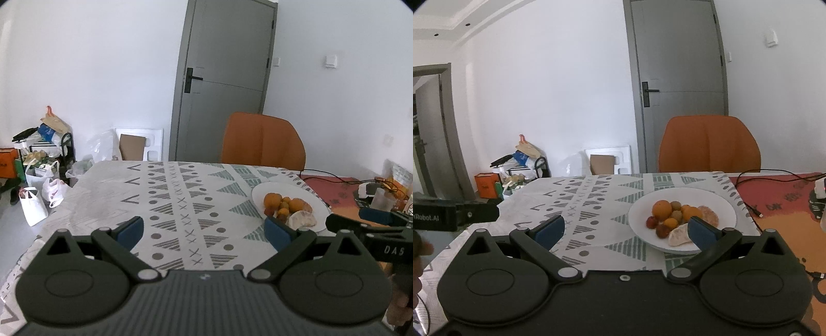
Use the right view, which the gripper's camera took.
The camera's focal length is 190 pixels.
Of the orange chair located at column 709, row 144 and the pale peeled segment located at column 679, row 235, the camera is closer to the pale peeled segment.
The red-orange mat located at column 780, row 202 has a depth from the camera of 374 mm.
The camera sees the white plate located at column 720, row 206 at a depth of 351 mm.
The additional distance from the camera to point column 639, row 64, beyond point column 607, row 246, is 1212 mm.
